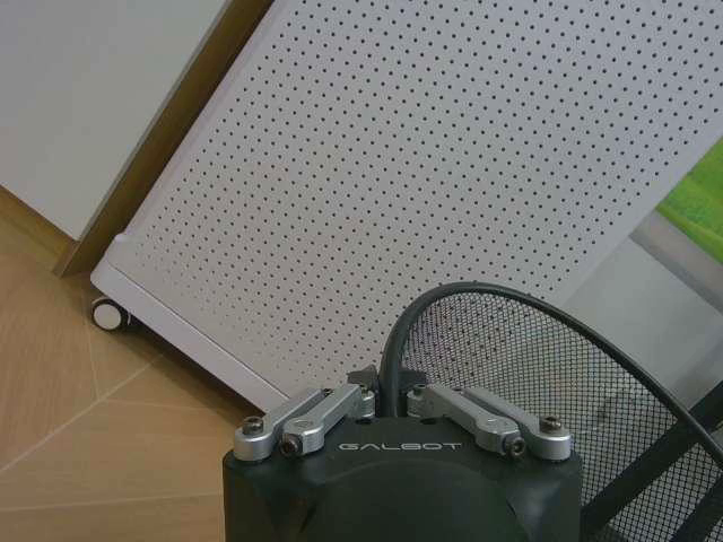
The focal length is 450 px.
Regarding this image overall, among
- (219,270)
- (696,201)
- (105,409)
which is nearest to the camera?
(105,409)

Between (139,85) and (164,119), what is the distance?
2.07 inches

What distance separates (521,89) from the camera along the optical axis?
581mm

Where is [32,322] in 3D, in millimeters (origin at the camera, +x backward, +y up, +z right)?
(-603, -63, -452)

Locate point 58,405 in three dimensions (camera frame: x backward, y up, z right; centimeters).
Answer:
(-51.9, -15.2, -35.9)

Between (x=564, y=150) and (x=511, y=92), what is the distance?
0.106m

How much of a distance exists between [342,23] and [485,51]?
0.623 ft

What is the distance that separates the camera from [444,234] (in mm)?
627

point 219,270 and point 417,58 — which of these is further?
point 219,270

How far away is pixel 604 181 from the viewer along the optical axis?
597mm

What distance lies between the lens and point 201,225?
65.5 centimetres

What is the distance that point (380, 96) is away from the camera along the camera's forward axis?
597 mm

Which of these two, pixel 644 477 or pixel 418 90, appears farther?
pixel 644 477

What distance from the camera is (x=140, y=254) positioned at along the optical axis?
67.0 centimetres

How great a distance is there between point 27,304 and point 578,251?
0.783m

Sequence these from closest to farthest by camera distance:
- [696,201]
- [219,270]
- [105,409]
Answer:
[105,409] → [219,270] → [696,201]

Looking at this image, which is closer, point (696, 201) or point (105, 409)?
point (105, 409)

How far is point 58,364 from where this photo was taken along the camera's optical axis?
1.882 feet

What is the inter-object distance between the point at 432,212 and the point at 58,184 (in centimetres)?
55.7

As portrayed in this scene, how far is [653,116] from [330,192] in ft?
1.436

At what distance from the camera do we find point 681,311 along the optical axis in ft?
3.546

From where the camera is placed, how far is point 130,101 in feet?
2.060

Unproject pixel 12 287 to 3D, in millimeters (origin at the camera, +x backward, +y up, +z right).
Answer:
(-634, -16, -503)
